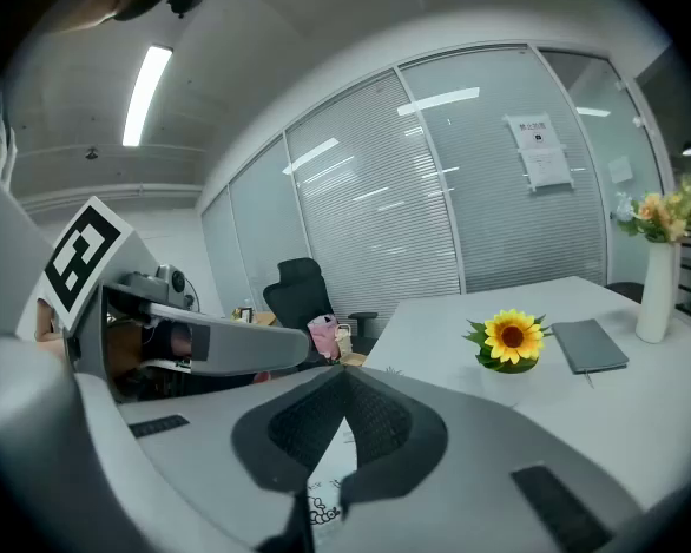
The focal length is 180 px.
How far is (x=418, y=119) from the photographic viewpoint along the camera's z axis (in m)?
0.885

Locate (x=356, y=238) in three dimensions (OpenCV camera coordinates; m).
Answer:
(0.080, -0.271, 1.259)

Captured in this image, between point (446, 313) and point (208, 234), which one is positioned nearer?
point (446, 313)

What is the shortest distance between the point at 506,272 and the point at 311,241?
140.1 centimetres

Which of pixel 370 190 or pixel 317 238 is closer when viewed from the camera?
pixel 370 190

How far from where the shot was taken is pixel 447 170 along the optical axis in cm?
89.6

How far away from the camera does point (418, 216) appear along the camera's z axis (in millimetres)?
1043

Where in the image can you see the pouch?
(323, 493)

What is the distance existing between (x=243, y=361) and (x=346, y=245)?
1252 mm

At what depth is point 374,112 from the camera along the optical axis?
98.7 centimetres

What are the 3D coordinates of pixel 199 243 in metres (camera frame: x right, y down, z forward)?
(-2.219, -0.500, 2.261)

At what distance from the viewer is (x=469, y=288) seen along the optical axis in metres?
0.975

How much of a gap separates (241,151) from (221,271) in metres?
1.571

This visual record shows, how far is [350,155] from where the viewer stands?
1.139 metres

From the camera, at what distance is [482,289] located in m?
0.935

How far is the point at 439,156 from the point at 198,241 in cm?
312.7

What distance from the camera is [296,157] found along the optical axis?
1.332 meters

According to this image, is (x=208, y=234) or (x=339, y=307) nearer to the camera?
(x=339, y=307)
